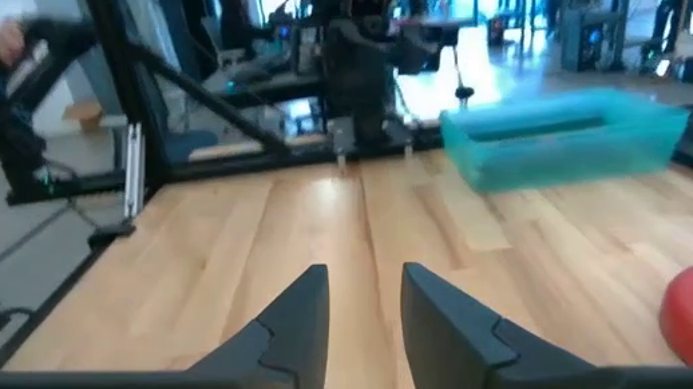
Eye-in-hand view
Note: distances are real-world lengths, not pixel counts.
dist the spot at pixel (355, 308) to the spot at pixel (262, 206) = 0.265 m.
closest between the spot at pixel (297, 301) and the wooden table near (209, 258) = The spot at pixel (297, 301).
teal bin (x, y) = (565, 145)
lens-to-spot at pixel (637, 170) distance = 0.542 m.
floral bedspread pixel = Not in this picture.
